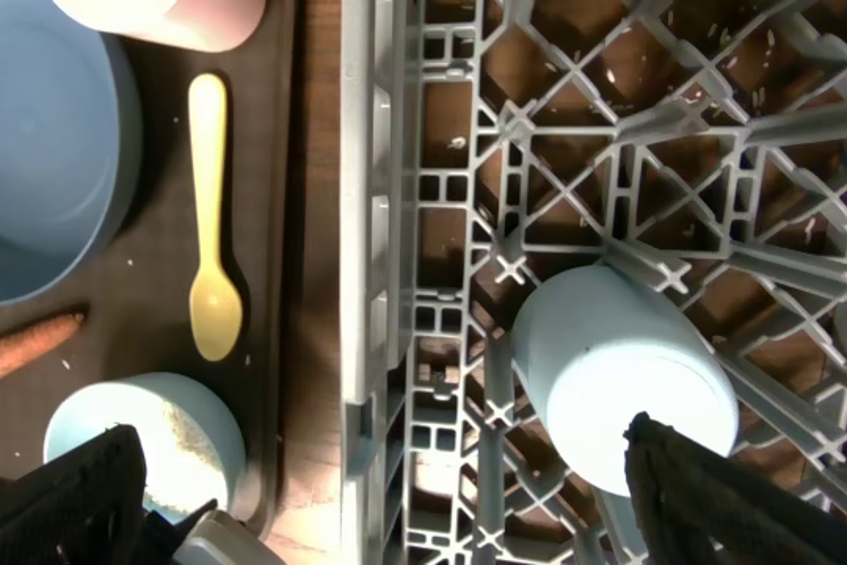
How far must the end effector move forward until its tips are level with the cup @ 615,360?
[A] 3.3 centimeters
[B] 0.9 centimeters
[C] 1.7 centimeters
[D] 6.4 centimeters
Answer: D
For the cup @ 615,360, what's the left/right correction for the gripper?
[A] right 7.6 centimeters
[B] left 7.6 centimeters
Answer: A
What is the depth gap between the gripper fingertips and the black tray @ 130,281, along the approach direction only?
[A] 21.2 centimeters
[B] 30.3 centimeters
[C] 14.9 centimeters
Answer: A
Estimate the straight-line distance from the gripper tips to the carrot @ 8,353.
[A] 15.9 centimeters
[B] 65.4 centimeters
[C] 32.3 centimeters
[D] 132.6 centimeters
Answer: C
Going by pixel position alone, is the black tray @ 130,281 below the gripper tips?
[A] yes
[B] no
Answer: B
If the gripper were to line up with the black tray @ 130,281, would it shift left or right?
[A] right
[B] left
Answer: B
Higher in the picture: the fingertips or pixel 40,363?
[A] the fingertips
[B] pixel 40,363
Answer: B
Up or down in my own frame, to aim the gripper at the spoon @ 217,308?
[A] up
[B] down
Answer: B
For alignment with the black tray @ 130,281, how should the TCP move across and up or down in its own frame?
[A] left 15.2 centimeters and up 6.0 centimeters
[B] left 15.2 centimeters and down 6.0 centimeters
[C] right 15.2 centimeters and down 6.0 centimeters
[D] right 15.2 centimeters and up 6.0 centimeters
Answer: B
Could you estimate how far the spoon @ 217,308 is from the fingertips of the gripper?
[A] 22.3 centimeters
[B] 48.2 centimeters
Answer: A
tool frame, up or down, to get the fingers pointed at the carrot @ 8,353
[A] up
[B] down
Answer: B
